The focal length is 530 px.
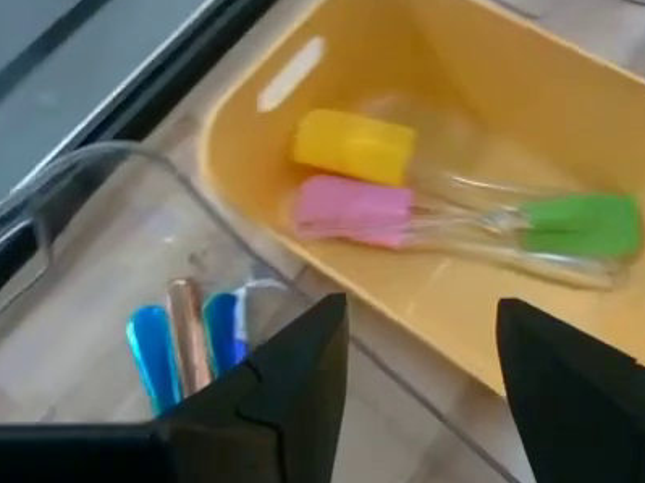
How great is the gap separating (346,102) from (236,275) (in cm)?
11.2

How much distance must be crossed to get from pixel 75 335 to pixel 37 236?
0.064 m

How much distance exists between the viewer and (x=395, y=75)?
297mm

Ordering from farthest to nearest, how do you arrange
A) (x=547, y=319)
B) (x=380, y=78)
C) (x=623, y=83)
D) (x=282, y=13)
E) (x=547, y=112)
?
(x=282, y=13)
(x=380, y=78)
(x=547, y=112)
(x=623, y=83)
(x=547, y=319)

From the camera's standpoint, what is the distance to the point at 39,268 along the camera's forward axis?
0.297m

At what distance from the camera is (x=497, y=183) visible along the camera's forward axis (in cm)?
27.6

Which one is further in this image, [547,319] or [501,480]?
[501,480]

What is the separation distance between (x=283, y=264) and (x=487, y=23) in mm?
156

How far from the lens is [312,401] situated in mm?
75

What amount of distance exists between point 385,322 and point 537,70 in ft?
0.469

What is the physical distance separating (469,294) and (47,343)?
0.214 meters

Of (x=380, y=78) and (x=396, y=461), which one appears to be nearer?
(x=396, y=461)

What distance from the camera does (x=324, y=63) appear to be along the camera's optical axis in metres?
0.261

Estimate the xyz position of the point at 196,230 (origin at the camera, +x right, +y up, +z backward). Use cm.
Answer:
(-6.8, 0.6, -29.3)

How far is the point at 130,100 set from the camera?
13.10 inches

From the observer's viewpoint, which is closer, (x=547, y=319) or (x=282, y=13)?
(x=547, y=319)

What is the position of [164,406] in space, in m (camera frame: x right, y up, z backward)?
(-0.073, -0.077, -0.254)

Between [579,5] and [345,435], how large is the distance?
29.8 cm

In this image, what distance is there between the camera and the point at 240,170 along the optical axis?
0.765 feet

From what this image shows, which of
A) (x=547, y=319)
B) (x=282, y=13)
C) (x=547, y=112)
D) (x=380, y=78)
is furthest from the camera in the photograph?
(x=282, y=13)

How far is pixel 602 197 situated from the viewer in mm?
258

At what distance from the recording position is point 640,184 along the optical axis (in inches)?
9.60

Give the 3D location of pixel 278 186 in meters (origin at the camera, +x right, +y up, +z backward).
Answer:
(-0.021, 0.028, -0.271)
